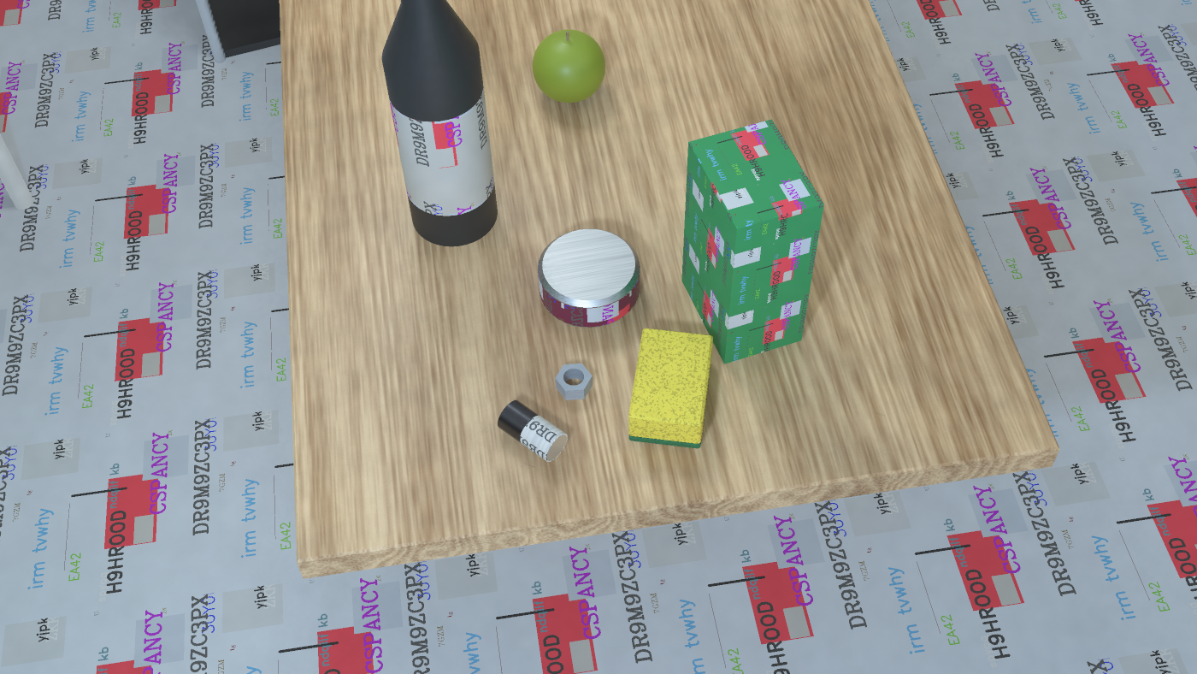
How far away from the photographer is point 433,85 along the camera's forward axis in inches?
41.47

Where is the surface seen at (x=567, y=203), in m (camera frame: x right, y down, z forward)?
(-0.028, -0.119, 1.231)

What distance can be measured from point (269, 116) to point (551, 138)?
3.415ft

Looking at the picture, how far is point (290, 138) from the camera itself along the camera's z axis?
50.64 inches

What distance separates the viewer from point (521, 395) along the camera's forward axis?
1.107 m

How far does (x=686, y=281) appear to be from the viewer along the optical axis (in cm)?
115.9

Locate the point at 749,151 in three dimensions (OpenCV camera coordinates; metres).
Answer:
(0.113, -0.138, 1.033)

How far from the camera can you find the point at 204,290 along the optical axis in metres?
1.980

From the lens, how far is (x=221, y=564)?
5.631ft

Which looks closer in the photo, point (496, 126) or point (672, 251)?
point (672, 251)

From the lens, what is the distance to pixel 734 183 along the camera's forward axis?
3.328ft

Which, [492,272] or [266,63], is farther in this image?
[266,63]

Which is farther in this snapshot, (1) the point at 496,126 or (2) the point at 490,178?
(1) the point at 496,126

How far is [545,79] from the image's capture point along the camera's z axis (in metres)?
1.270

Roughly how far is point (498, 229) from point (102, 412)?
886 mm

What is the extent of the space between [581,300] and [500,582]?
2.202 ft

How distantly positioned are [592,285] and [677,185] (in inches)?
6.51
